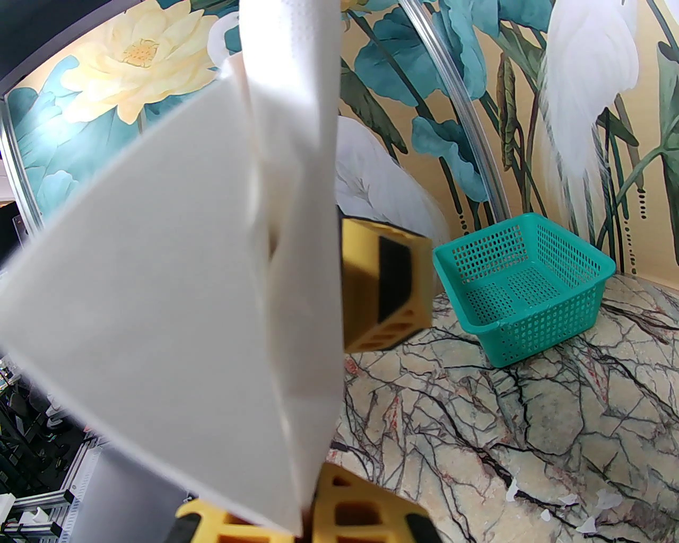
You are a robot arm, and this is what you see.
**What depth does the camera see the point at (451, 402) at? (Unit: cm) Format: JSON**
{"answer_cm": 45.0}

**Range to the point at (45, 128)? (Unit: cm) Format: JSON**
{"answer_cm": 58.0}

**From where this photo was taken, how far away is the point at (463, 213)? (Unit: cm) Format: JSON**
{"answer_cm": 79.7}

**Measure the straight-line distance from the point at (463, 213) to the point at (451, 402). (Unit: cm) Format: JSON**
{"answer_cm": 51.0}

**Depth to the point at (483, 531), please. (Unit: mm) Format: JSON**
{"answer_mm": 247}

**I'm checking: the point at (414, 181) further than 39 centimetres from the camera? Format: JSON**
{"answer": true}

